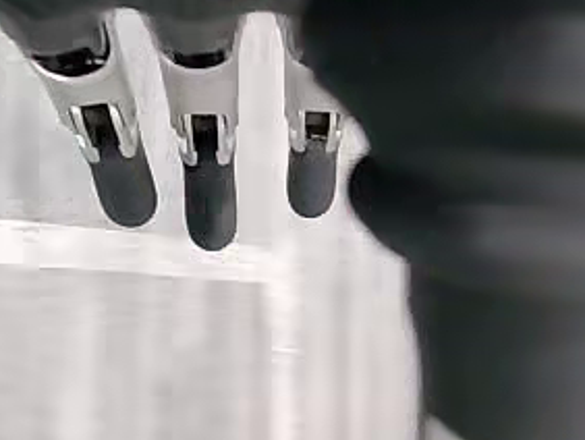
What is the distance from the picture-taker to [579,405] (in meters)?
0.079

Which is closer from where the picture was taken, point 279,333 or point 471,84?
point 471,84

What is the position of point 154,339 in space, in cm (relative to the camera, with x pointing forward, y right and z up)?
(54.8, -12.5, -10.8)

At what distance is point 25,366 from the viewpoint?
0.499m

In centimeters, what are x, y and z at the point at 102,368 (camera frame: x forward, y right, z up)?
(52.5, -16.7, -12.9)

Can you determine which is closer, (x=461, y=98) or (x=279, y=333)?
(x=461, y=98)

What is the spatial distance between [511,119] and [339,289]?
23.00 inches

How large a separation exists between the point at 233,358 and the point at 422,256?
521 millimetres

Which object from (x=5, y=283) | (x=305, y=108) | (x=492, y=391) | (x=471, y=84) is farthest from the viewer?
(x=5, y=283)

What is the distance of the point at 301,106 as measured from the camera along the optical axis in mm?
139

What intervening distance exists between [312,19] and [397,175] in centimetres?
1.9

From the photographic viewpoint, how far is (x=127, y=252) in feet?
1.810

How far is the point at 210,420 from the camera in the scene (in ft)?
1.828

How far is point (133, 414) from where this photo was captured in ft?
1.736

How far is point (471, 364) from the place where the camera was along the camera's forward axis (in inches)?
3.24

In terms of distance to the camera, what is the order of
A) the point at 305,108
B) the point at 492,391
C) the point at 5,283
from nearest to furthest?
the point at 492,391 < the point at 305,108 < the point at 5,283

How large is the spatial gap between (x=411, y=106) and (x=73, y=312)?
507mm

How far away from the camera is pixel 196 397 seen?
0.555m

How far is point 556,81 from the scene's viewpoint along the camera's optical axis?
6.1 centimetres

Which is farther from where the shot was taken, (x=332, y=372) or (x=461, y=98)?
(x=332, y=372)

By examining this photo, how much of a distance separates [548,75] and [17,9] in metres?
0.065

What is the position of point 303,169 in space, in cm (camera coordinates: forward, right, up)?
(16.5, 0.3, 1.3)

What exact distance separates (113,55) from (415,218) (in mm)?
75
